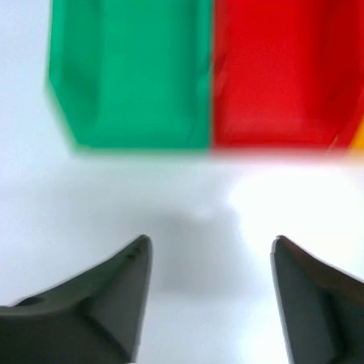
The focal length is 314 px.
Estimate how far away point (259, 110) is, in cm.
29.8
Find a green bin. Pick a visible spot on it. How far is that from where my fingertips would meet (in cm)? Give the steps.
Where the fingertips would meet: pixel (211, 242), depth ≈ 14.9 cm
Green bin: pixel (133, 79), depth ≈ 29.9 cm
Ahead = object depth - fingertip depth = 29.9 - 14.9 = 15.0 cm
Right of the fingertips ≈ -7.7 cm
Down from the fingertips ≈ -13.2 cm
Total distance = √(ahead² + right² + down²) = √(15.0² + (-7.7)² + (-13.2)²) = 21.4 cm
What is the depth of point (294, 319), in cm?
10.9
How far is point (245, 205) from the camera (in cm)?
29.9
